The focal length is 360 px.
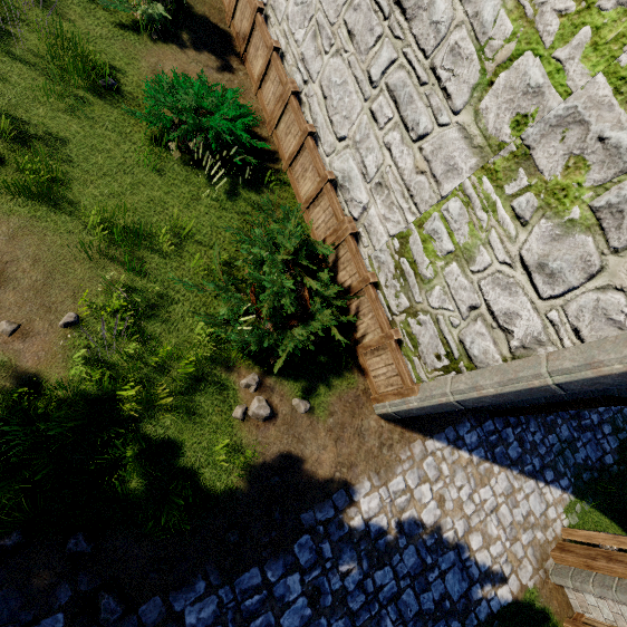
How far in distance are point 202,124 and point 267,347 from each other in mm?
3988

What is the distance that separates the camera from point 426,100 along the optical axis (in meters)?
4.71

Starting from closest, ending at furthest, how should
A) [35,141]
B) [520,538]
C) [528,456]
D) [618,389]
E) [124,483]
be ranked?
1. [124,483]
2. [35,141]
3. [618,389]
4. [520,538]
5. [528,456]

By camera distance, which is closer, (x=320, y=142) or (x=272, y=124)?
(x=320, y=142)

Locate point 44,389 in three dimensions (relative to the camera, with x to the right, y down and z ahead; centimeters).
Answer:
(-329, 93, 430)

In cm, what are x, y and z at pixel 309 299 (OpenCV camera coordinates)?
(-7, -22, 566)

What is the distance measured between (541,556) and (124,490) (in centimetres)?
778

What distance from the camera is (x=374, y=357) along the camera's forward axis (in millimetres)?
6286

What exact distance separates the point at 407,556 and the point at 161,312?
17.9 ft

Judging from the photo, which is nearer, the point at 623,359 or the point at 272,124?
the point at 623,359

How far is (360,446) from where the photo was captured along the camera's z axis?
19.9 ft

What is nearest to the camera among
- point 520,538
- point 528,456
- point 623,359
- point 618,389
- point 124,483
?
point 623,359

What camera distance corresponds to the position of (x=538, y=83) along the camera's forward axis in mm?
3661

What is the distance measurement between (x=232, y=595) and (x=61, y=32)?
8849 mm

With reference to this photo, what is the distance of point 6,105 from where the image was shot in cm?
524

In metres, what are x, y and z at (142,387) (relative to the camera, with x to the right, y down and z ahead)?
(-2.33, 1.01, 4.81)

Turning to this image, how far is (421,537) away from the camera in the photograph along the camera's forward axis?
600cm

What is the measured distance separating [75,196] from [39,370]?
2550 mm

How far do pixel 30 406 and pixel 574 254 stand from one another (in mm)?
6150

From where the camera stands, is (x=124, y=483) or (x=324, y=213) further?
(x=324, y=213)

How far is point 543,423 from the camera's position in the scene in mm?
8519

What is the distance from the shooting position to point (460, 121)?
4.39m

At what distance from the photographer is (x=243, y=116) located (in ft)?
21.6
